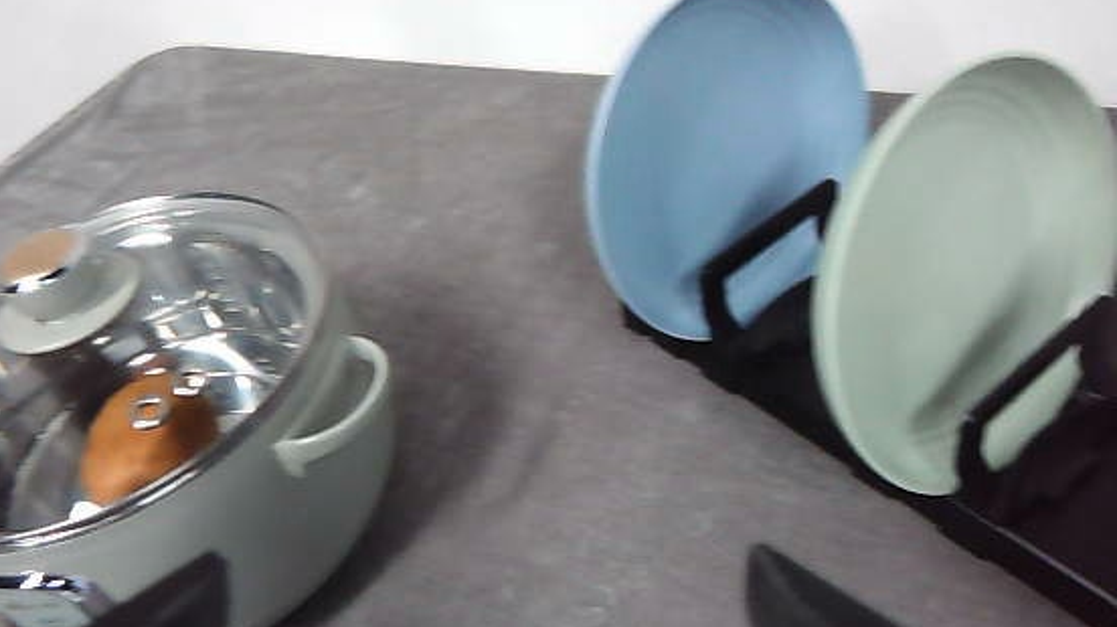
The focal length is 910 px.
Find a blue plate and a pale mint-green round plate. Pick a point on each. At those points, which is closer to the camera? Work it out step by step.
Blue plate: pixel (737, 104), depth ≈ 52.7 cm
Pale mint-green round plate: pixel (970, 239), depth ≈ 44.3 cm
Compare the depths: 44.3 < 52.7
Closer: pale mint-green round plate
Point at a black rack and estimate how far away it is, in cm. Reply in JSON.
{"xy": [1039, 514], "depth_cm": 43.4}
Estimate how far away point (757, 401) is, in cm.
52.2
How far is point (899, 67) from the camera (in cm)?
69.4
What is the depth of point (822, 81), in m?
0.538
